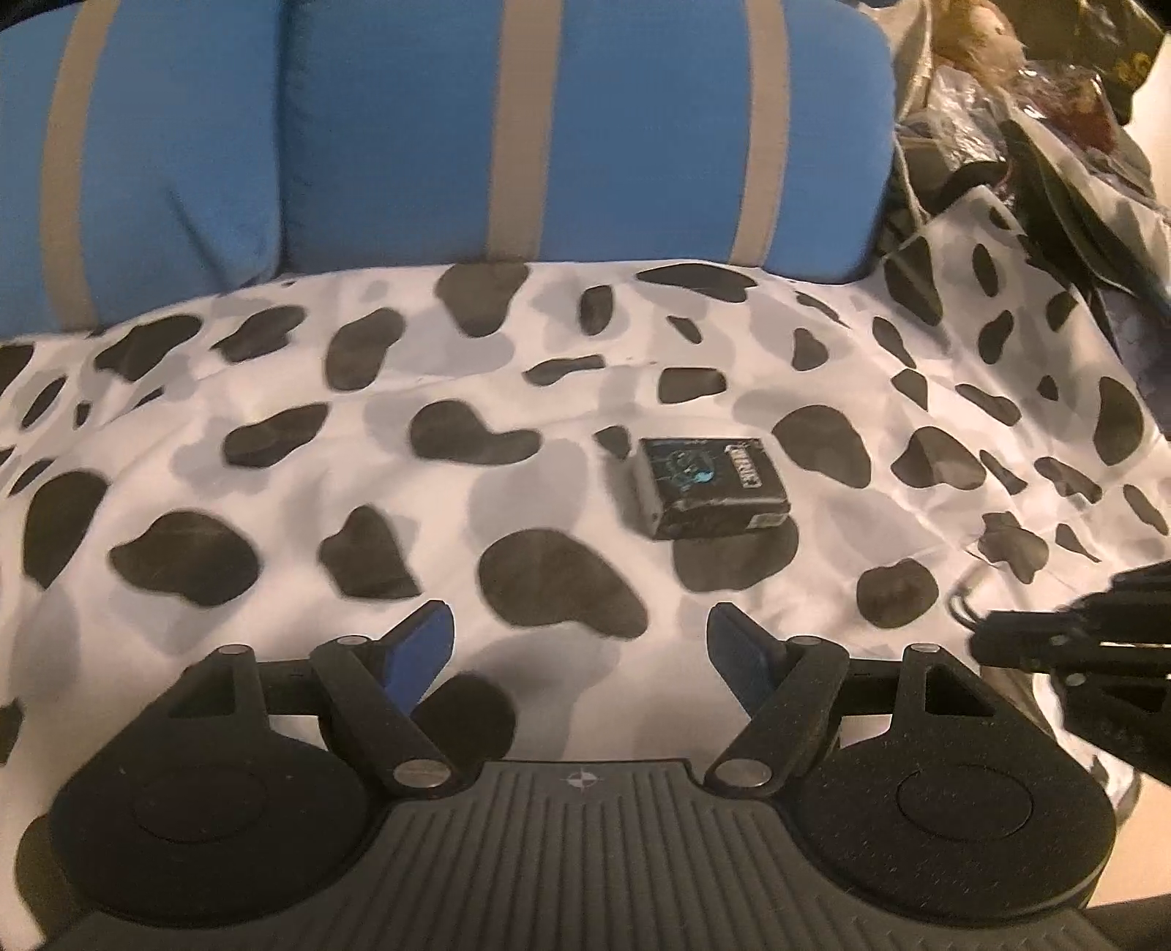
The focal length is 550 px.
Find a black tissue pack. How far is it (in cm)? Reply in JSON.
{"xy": [697, 486], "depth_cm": 25.4}
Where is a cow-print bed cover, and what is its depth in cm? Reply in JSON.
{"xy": [274, 467], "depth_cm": 25.0}
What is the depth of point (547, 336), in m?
0.370
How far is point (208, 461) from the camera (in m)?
0.236
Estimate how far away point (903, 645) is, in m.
0.226
